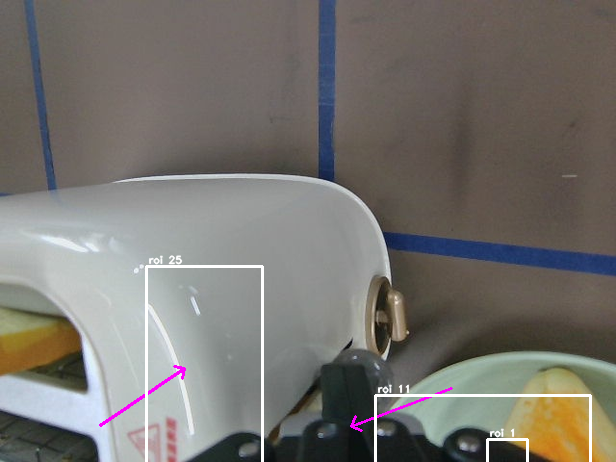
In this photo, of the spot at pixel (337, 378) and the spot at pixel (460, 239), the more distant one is the spot at pixel (460, 239).
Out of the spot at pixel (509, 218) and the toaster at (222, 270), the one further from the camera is the spot at pixel (509, 218).
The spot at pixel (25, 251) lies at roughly 13.6 centimetres from the camera.
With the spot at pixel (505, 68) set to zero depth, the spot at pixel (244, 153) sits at 7.1 centimetres.
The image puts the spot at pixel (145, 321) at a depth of 12.0 centimetres.
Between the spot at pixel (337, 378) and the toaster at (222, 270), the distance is 5.1 centimetres.
